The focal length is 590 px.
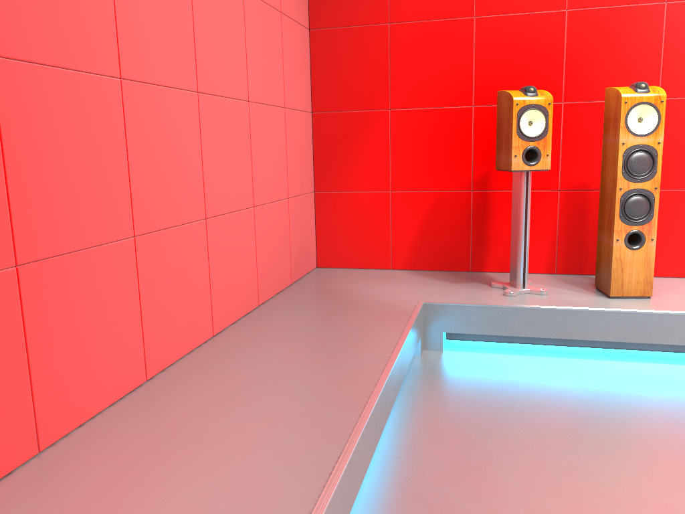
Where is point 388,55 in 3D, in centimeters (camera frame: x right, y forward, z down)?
(28, 358, -121)

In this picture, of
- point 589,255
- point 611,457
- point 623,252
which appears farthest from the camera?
point 589,255

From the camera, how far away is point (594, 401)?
7.81ft

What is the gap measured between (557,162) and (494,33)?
83 cm

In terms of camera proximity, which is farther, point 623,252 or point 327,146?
point 327,146

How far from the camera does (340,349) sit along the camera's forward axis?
232cm

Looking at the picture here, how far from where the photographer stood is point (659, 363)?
277 centimetres

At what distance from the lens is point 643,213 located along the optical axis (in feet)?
9.43

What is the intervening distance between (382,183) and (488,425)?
74.6 inches

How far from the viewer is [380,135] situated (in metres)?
3.67

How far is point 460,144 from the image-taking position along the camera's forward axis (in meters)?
3.56

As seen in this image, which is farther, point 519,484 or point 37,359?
point 519,484

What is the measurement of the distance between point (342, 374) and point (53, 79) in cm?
126

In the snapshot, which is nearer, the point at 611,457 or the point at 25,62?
the point at 25,62

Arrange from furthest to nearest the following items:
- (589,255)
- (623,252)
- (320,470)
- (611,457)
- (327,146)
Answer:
(327,146)
(589,255)
(623,252)
(611,457)
(320,470)

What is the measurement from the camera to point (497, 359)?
288cm

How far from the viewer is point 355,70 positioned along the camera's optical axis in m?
3.64

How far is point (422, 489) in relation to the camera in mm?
1793

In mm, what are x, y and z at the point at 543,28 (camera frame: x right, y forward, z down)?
(1131, 3338, -1286)

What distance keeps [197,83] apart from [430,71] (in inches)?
66.2

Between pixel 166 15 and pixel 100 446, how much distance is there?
4.76ft

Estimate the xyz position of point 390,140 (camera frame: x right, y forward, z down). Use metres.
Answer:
(0.30, 3.66, -0.72)

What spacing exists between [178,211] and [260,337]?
63 cm
